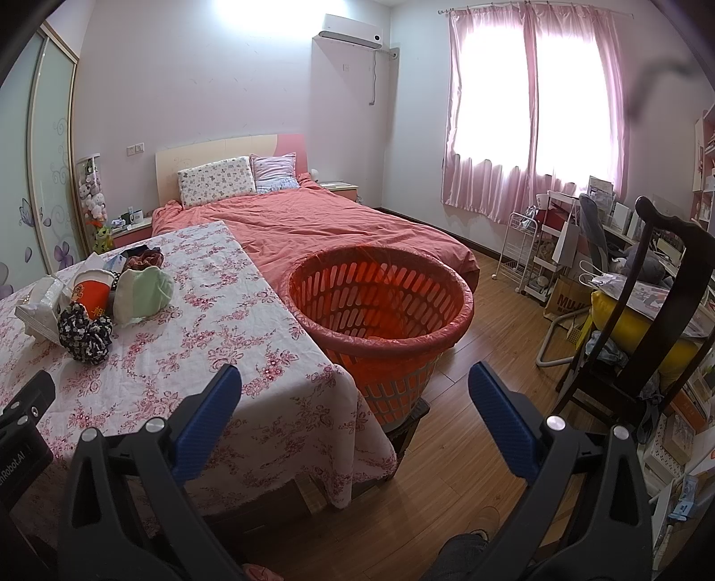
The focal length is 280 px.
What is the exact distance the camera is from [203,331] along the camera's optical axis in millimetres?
267

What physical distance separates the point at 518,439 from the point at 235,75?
298.6 cm

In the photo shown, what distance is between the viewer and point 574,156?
4.647 ft

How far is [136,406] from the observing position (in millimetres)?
167

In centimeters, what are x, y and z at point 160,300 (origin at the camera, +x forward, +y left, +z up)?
(28.1, 24.5, -1.1)

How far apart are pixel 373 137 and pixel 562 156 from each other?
2.222 m

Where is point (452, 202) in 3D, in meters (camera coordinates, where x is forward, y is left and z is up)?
(2.590, -0.986, 0.918)

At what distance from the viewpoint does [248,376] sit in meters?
0.220

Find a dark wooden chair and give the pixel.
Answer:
(661,322)

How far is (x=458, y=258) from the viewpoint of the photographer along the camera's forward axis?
4.111 ft

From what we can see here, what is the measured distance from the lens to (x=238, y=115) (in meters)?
2.049

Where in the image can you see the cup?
(91, 293)

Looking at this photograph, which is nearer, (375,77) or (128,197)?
(128,197)

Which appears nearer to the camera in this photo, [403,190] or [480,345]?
[480,345]

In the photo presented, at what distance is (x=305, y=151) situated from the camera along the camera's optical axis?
2552mm

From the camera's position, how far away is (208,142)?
195.4 cm

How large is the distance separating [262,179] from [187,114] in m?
1.029

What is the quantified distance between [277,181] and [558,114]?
2.538 meters

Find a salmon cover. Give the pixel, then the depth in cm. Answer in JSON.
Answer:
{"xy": [312, 223], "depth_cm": 151.4}

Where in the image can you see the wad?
(85, 333)

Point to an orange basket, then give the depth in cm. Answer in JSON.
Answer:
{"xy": [380, 308], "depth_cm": 55.6}

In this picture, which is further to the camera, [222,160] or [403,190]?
[403,190]
